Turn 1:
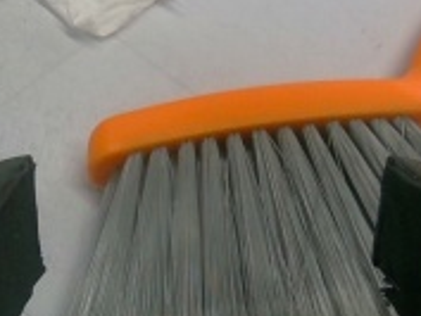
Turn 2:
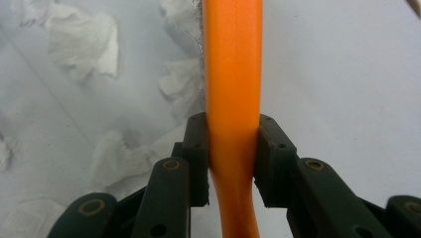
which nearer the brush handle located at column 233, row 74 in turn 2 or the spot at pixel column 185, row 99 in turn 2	the brush handle located at column 233, row 74 in turn 2
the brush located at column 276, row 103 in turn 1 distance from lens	16.4 centimetres
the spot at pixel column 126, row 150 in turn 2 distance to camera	15.4 centimetres
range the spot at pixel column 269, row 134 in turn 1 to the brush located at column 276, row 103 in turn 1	1.0 centimetres
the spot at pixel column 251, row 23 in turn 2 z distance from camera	7.8 centimetres
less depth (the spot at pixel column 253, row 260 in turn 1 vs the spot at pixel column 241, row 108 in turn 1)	the spot at pixel column 253, row 260 in turn 1
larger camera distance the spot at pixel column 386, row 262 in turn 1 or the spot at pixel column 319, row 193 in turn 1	the spot at pixel column 319, row 193 in turn 1
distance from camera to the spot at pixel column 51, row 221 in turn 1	15.5 centimetres
